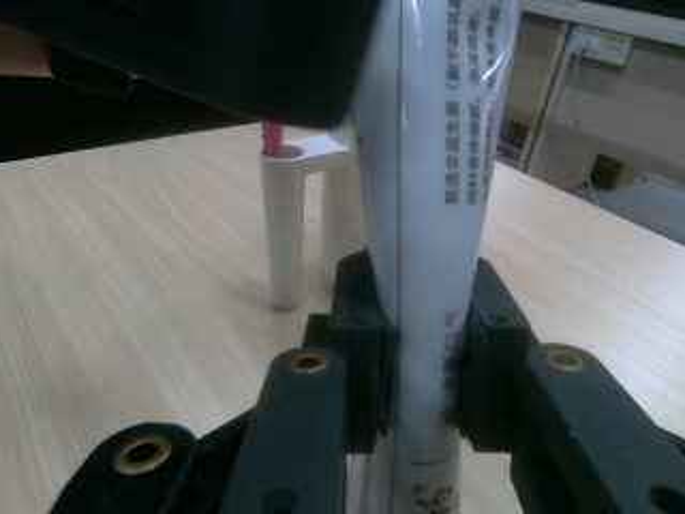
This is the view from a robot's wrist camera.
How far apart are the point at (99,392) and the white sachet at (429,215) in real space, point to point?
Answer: approximately 21.6 cm
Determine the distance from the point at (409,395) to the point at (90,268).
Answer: approximately 28.0 cm
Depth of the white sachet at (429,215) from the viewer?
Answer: approximately 6.3 cm
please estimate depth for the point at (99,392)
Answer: approximately 22.4 cm
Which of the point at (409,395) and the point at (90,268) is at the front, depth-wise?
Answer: the point at (409,395)
